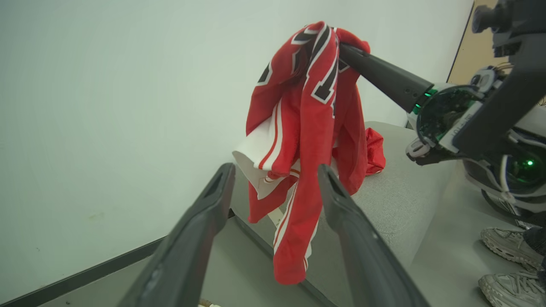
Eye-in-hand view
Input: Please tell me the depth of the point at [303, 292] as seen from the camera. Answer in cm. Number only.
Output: 61.6
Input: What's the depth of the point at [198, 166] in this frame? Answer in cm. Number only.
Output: 66.2
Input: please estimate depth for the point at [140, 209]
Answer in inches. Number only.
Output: 22.9
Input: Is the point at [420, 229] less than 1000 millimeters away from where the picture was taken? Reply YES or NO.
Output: YES
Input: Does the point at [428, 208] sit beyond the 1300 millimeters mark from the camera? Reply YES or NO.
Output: NO
